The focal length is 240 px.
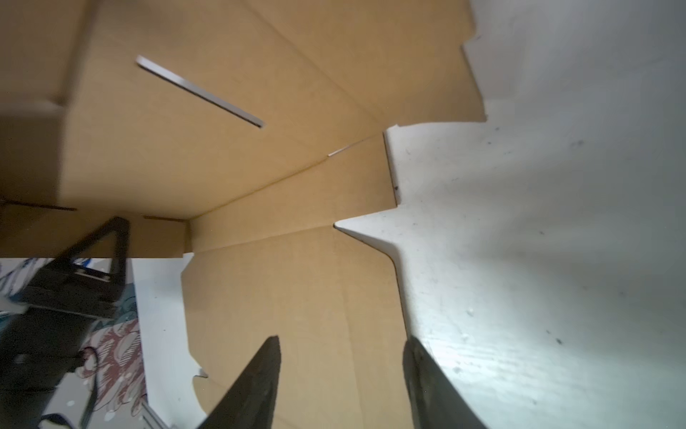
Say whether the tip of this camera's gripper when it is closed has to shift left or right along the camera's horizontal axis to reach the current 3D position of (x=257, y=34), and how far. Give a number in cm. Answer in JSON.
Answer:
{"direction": "left", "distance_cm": 2.5}

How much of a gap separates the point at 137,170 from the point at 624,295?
10.65 inches

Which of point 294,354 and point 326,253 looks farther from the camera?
point 294,354

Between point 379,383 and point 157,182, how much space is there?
22.3 cm

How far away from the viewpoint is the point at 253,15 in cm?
6.8

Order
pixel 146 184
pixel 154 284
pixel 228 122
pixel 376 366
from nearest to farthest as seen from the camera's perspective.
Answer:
1. pixel 228 122
2. pixel 376 366
3. pixel 146 184
4. pixel 154 284

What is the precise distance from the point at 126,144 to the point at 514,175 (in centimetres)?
20.2

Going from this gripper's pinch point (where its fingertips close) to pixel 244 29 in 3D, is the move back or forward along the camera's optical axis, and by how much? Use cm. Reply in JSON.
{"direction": "back", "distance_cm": 2.3}

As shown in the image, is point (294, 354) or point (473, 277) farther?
point (294, 354)

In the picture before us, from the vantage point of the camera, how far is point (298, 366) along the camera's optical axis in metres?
0.215

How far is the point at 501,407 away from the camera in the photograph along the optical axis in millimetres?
120

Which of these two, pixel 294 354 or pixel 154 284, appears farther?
pixel 154 284

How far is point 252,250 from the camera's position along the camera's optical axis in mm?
245

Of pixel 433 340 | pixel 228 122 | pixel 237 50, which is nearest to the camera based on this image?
pixel 237 50

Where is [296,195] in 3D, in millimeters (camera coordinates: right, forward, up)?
(-34, 182, 11)

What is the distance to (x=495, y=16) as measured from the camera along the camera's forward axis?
111mm

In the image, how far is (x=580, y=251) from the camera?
0.323 feet

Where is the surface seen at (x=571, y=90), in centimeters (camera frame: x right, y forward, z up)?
(9.3, 9.7, 4.5)

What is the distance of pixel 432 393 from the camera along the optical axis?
0.066 m

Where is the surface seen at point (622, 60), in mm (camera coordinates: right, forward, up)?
(103, 88, 52)

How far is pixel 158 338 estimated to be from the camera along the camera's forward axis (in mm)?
491

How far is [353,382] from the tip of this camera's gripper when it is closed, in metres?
0.108

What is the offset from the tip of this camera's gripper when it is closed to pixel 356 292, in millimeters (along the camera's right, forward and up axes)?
(11, 76, -4)

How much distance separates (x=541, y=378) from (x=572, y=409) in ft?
0.044

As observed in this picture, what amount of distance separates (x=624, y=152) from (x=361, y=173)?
0.115 metres

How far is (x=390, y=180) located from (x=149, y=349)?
68.5 cm

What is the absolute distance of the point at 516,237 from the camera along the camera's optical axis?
0.111 meters
